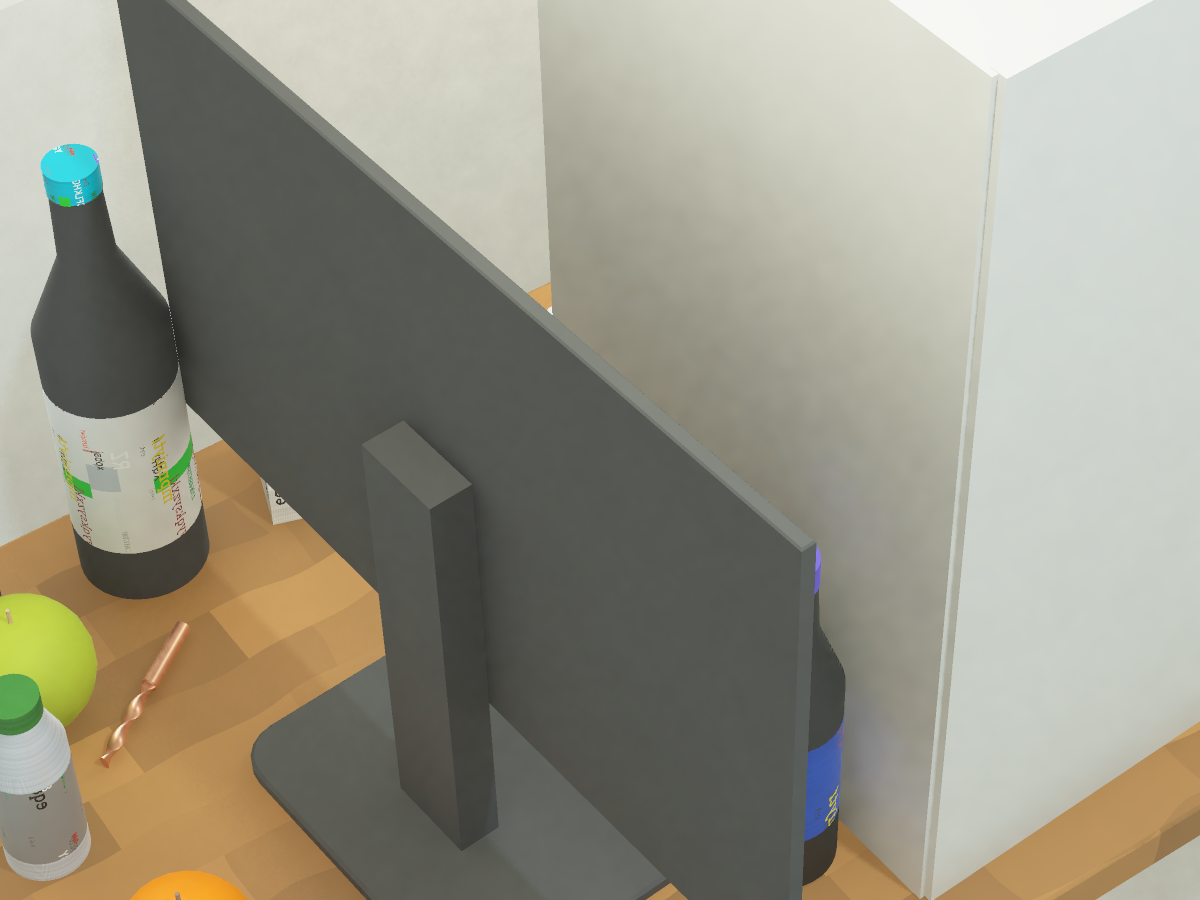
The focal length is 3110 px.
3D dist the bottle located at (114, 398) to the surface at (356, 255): 0.28 metres
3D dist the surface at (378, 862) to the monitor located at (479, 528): 0.25 metres
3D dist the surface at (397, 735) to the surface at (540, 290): 0.41 metres
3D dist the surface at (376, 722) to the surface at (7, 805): 0.21 metres
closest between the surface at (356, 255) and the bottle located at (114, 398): the surface at (356, 255)
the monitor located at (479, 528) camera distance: 1.49 metres
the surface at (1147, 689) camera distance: 1.65 metres
